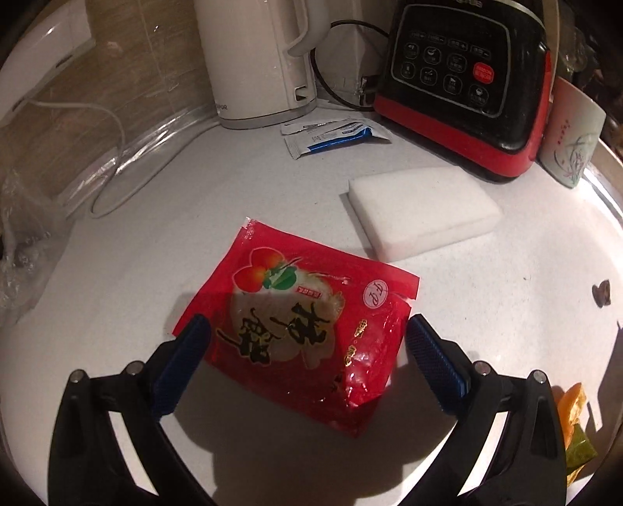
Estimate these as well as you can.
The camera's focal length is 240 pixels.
From the white kettle located at 257,58, how far is the red snack wrapper located at 308,331? Answer in a sentence. Answer: The distance is about 0.276 metres.
I want the one farther from the camera, the white countertop located at 487,311 or the small torn sachet located at 335,134. Answer in a sentence. Answer: My answer is the small torn sachet.
Less than 0.3 metres between the lens and point 128,254? Answer: Yes
I need to know if the white sponge block located at 425,212 is closer than 0.1 metres to the camera. Answer: No
Please compute the straight-line distance between point 111,268 and the white sponge block located at 425,212. Answer in a sentence. Answer: The distance is about 0.251 metres.
Find the distance between the small torn sachet located at 335,134 and the white countertop located at 487,311. Tell me briefly. Answer: About 0.203 metres, straight-line.
Work out how far the red snack wrapper located at 308,331 is from the camera's viewpoint. Tell me briefly. Answer: Around 0.116 metres.
